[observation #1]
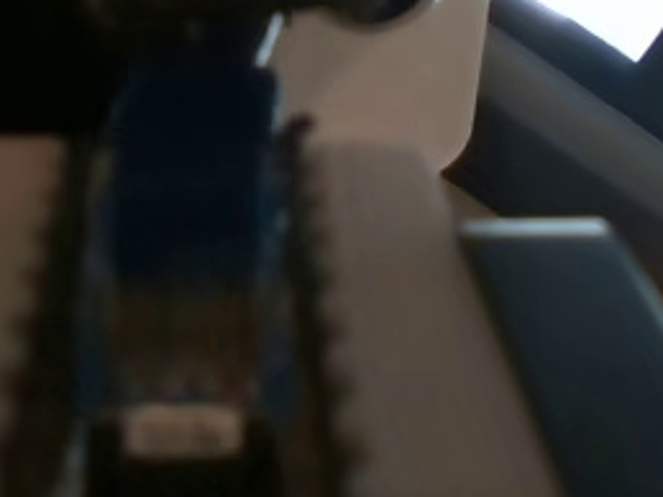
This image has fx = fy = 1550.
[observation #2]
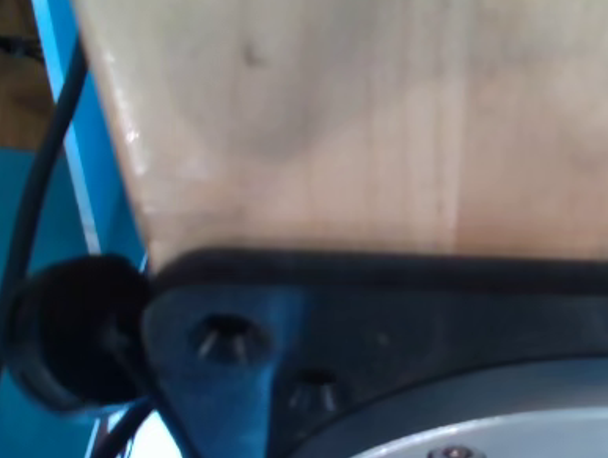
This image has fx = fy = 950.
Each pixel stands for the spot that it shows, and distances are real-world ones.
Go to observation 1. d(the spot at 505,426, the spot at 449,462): 0.005 metres
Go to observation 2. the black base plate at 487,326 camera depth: 0.131 metres
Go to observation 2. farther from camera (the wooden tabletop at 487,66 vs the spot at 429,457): the spot at 429,457
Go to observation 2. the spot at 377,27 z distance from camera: 0.105 metres
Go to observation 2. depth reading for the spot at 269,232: 0.130 metres
